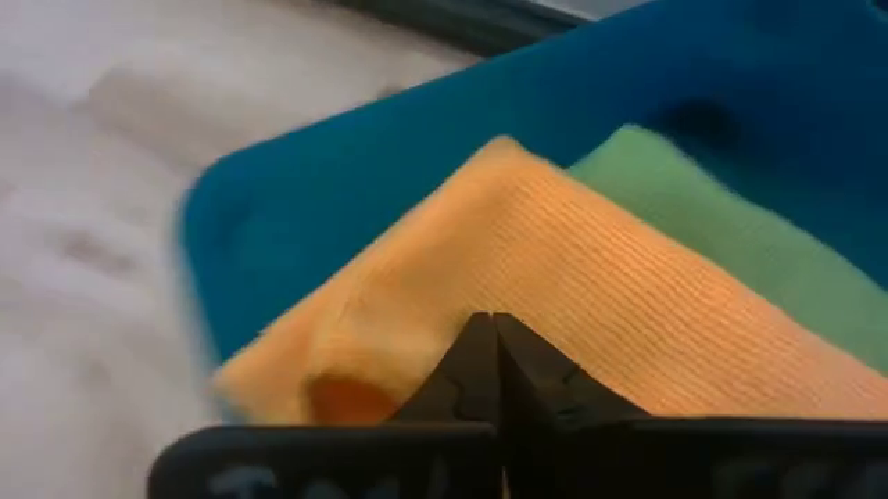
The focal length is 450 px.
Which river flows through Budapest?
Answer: The Danube flows through Budapest.
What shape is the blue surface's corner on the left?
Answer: It is rounded.
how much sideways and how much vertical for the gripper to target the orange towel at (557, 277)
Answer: 1.4cm to the right, 1.5cm up
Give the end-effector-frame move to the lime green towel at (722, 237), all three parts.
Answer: 6.2cm to the right, 1.8cm up, 1.6cm forward
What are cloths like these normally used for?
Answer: They are normally used for wiping, cleaning or drying things.
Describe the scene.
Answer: An orange cloth and a green cloth lie on a blue-teal surface with a rounded corner. A pale, blotchy surface is on the left, and dark gripper parts stick up from the bottom edge. The picture is somewhat blurry.
